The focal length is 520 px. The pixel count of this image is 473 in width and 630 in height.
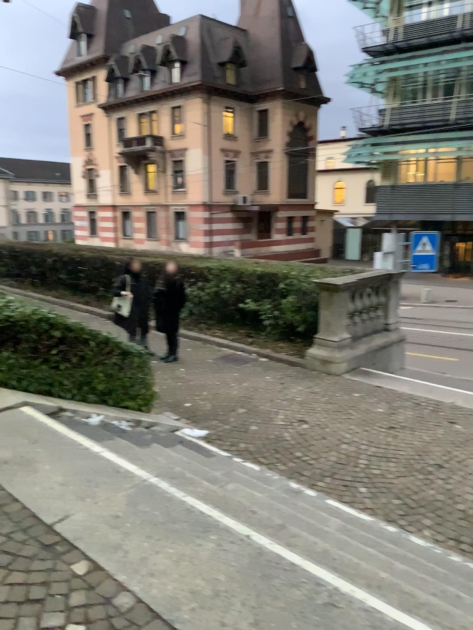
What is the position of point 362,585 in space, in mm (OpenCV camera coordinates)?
(566, 1243, 2342)

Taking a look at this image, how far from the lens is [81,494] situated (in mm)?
2971

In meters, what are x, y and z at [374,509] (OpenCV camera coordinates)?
(1.12, 1.62, 4.22)

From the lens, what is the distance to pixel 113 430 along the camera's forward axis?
158 inches

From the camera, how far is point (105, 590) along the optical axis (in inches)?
87.8

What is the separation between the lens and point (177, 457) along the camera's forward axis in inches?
149

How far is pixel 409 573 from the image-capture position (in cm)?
268

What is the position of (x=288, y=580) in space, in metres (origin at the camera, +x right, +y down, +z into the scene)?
(0.23, 1.20, 2.30)

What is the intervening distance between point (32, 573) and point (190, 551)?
27.7 inches

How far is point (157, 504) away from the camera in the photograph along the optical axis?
2.87 m

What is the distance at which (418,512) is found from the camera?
14.1 ft

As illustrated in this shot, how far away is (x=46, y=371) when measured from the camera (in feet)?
16.4

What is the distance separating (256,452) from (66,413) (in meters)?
1.78

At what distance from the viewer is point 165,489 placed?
9.77 feet
